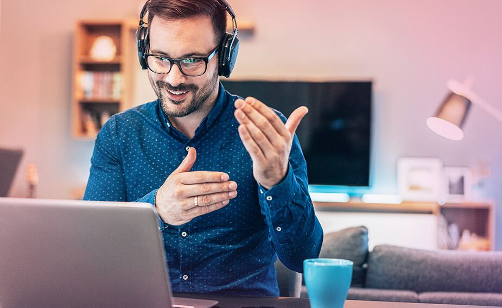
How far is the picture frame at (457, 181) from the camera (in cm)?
414.1
